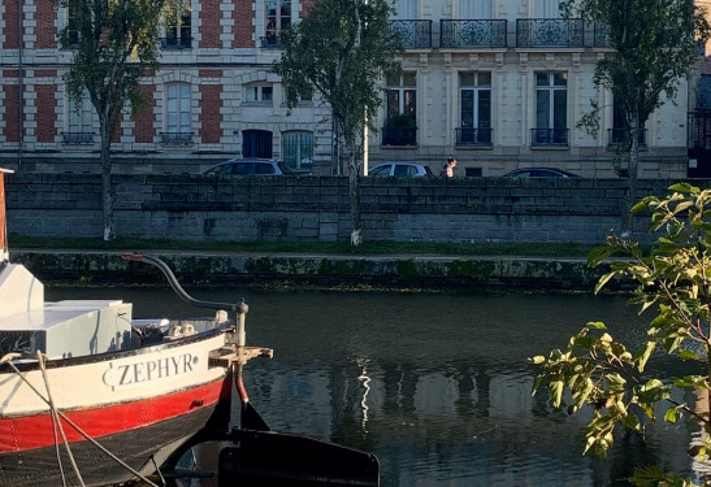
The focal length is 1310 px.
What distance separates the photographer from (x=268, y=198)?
31.5 meters

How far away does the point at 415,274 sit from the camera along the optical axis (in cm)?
2685

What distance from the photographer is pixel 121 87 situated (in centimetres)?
3198

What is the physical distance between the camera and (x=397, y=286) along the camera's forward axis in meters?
26.8

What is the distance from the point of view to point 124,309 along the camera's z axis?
1363 cm

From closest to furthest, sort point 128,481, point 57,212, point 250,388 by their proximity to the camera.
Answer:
point 128,481 → point 250,388 → point 57,212

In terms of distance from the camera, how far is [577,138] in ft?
130

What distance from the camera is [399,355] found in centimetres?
1942

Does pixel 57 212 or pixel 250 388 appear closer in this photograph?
pixel 250 388

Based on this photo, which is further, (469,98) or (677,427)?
(469,98)

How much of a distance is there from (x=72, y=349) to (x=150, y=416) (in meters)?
0.97

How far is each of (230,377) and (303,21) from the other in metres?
18.1

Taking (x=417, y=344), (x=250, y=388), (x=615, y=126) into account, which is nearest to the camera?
(x=250, y=388)

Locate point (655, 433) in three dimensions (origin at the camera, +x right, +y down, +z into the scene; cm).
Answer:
(333, 211, 1449)

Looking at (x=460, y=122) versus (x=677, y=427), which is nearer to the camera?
(x=677, y=427)

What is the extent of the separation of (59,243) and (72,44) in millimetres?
4836

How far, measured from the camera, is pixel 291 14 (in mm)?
40865

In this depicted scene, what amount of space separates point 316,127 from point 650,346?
117ft

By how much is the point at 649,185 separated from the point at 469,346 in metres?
11.6

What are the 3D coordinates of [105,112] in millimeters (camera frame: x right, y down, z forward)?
(-6042, -3191, 32208)

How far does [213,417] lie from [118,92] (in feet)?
65.2

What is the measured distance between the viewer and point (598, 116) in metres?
38.9

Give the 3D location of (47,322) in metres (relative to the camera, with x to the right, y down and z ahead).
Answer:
(-2.90, 0.74, 12.63)
